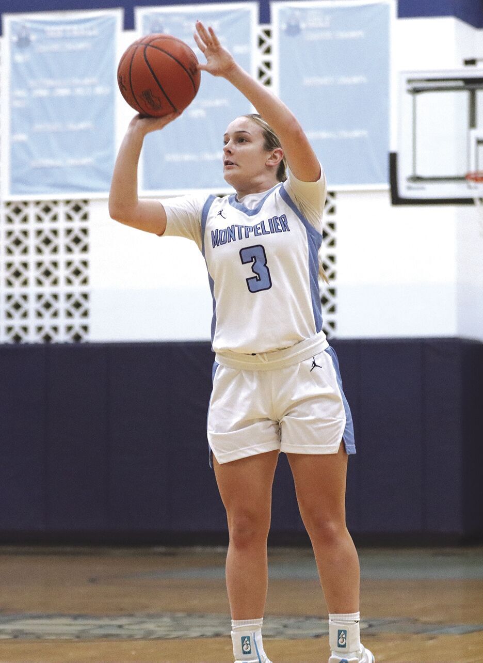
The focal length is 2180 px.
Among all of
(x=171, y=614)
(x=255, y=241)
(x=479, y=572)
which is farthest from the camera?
(x=479, y=572)

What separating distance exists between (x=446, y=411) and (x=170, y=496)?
2257 mm

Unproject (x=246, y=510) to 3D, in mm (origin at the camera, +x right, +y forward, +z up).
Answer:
(16, 6613, -543)

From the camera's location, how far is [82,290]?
1775 cm

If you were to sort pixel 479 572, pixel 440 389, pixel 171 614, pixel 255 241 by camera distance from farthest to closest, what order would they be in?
pixel 440 389 → pixel 479 572 → pixel 171 614 → pixel 255 241

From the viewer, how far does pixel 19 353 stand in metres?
17.2

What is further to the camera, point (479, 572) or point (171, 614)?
point (479, 572)

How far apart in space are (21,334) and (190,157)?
203 centimetres

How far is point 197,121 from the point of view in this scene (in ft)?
57.3

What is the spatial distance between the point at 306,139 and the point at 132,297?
11.1 metres

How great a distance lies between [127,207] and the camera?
6.76m

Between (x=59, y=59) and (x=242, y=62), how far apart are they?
159 cm

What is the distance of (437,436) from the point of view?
16.4 meters

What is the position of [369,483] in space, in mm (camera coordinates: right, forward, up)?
(961, 16391, -1140)

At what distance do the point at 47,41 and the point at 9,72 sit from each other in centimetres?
41

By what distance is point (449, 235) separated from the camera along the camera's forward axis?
1689cm

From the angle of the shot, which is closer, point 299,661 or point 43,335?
point 299,661

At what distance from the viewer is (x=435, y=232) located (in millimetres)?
16969

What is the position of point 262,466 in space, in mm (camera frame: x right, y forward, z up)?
(66, 6660, -413)

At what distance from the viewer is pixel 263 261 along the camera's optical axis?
664 centimetres

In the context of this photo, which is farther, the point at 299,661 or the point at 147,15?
the point at 147,15

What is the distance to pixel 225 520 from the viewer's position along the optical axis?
1678 centimetres

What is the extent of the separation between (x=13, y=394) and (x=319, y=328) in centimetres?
1046
